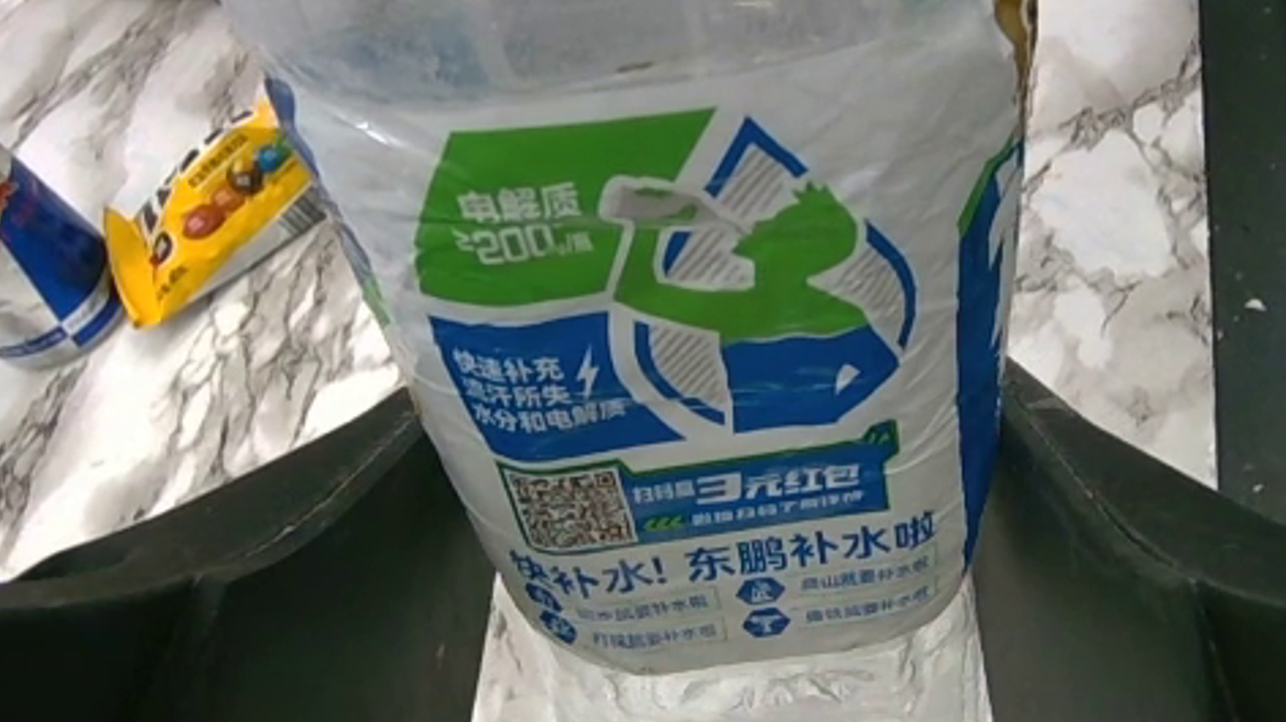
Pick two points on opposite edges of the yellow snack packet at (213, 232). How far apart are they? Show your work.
Actual size ≈ 4.1 cm
Edges: (174, 173), (239, 270)
Size in pixels = √((239 − 174)² + (270 − 173)²) = 117 px
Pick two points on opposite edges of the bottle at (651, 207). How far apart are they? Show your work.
Actual size ≈ 5.3 cm
Edges: (333, 207), (1014, 207)
Size in pixels = 1014 − 333 = 681 px
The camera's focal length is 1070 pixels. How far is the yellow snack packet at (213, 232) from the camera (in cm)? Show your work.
Distance = focal length × actual size ÷ size in pixels = 1070 × 4.1 ÷ 117 = 37.5 cm
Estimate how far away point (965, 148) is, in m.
0.080
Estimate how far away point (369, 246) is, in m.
0.080
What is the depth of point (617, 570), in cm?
10.0
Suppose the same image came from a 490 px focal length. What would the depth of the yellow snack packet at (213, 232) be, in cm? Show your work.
Distance = focal length × actual size ÷ size in pixels = 490 × 4.1 ÷ 117 = 17.2 cm
